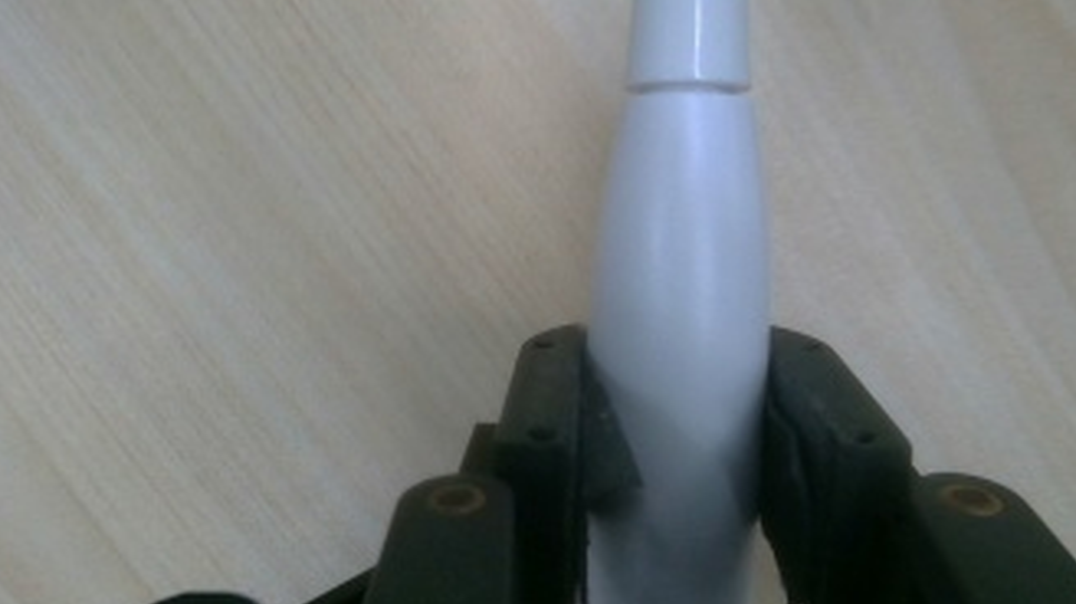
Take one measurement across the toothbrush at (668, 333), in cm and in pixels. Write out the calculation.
True span ≈ 2.2 cm
Endpoints: (588, 333), (765, 335)
Span in the image = √((765 − 588)² + (335 − 333)²) = 177 px
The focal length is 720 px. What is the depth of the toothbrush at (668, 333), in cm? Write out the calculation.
Distance from the camera = focal length × true span / span in the image = 720 × 2.2 / 177 = 8.9 cm
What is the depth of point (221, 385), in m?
0.127
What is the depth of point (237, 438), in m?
0.128
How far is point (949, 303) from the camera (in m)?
0.129
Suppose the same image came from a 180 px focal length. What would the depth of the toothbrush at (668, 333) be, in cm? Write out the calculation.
Distance from the camera = focal length × true span / span in the image = 180 × 2.2 / 177 = 2.2 cm
